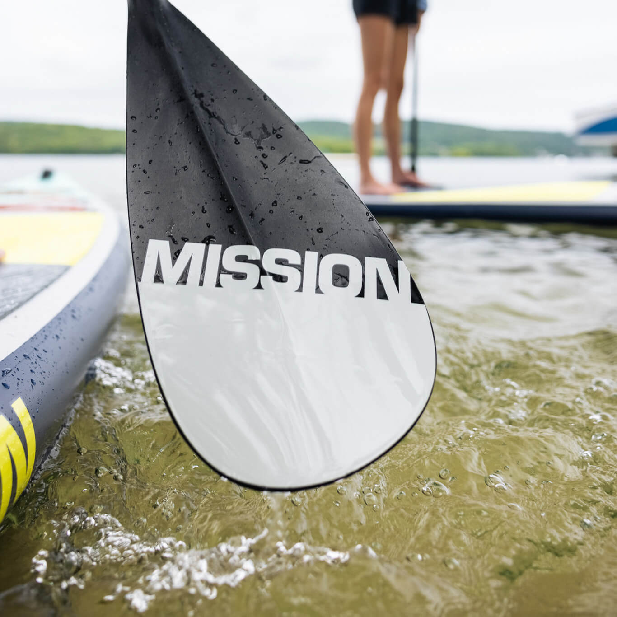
The paddle shaft at (414, 107) — depth?
Answer: around 2.60 m
